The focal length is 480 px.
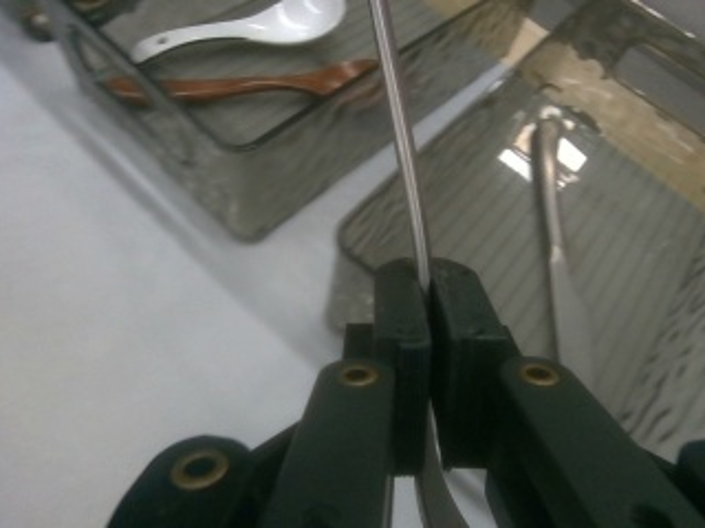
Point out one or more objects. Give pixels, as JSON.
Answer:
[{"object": "metal utensil", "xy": [402, 133]}]

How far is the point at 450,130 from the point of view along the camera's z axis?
21.1 centimetres

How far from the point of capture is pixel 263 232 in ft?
0.815

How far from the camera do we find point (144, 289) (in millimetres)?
234

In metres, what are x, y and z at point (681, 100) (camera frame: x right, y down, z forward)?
(0.212, -0.106, 0.295)

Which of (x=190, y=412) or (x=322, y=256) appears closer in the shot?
(x=190, y=412)

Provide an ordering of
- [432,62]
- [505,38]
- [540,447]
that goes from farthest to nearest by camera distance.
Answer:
[505,38] > [432,62] > [540,447]

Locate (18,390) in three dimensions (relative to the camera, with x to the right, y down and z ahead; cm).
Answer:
(-14.1, 5.4, 20.8)

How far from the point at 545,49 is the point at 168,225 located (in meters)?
0.232

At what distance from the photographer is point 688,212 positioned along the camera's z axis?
30.8cm

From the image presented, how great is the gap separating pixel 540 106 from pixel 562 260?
0.421ft

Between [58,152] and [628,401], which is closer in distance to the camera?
[628,401]

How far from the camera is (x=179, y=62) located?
0.975 ft

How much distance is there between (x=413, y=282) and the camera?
3.93 inches

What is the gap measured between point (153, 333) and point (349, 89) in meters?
0.143

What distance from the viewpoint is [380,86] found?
0.759 ft

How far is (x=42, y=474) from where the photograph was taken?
0.195 metres

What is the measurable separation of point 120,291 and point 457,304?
0.195 meters
